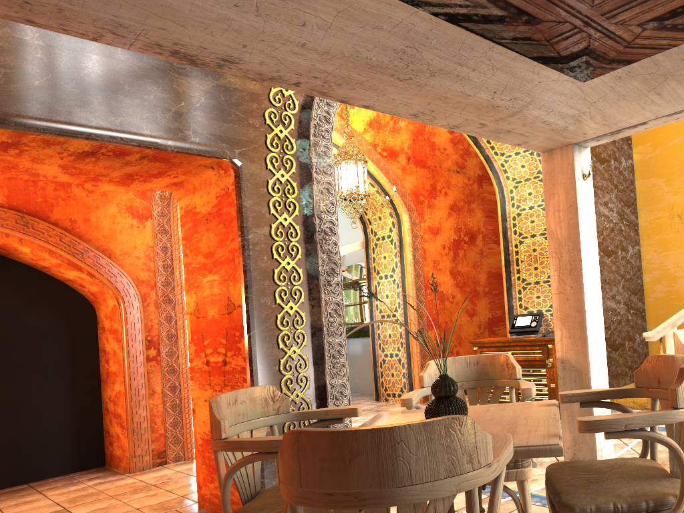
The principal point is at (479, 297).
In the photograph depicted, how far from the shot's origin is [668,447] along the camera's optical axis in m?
2.20

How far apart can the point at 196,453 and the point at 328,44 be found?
401 cm

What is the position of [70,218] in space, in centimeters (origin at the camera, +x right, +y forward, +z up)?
(-438, 608, 84)

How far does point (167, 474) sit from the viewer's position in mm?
6122

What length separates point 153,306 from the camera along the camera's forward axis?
6627mm

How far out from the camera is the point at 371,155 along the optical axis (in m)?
9.13

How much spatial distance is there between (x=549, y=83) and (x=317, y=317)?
2704 millimetres

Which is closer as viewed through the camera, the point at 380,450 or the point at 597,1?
the point at 380,450

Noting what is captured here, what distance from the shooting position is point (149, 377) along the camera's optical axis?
21.4 feet

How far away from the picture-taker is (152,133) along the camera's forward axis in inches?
148

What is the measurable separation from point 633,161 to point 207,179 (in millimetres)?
6518

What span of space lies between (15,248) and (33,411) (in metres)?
1.86

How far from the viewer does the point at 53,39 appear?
3389 mm

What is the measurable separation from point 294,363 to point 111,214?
3.64 metres

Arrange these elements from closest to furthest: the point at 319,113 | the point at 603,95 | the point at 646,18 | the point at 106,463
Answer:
the point at 646,18 < the point at 603,95 < the point at 319,113 < the point at 106,463

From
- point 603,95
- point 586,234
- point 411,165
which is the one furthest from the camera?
point 411,165

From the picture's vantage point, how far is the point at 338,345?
462 centimetres

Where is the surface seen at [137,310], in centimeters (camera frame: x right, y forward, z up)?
(-387, 646, -16)

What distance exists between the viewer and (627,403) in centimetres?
739

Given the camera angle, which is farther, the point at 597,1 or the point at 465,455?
the point at 597,1

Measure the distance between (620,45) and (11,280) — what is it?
23.0ft

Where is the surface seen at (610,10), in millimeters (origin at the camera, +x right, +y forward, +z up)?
(485, 2177, 1098)

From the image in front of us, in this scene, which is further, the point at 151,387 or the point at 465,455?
the point at 151,387
